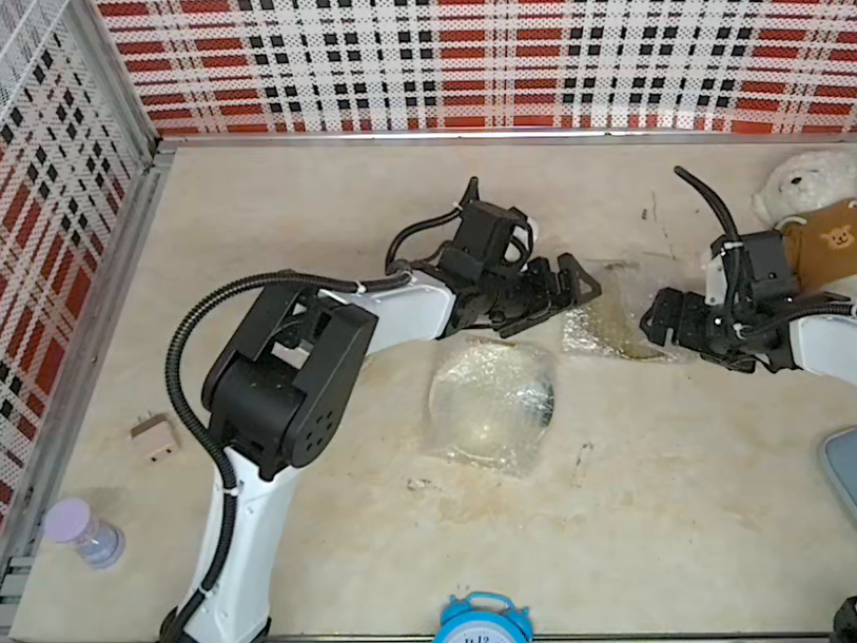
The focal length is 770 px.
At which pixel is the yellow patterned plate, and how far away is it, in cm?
(617, 328), 98.7 cm
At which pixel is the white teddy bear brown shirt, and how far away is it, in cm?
(840, 244), 99.6 cm
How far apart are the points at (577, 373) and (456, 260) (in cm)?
24.9
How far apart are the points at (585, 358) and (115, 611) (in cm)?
58.8
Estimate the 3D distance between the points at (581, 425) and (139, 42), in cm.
81.8
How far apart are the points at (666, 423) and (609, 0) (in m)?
0.581
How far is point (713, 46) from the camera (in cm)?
116.5
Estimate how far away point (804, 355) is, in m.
0.682
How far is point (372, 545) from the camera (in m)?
0.843
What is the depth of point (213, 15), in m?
1.098
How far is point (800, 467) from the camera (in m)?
0.895
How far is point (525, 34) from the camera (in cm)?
114.7
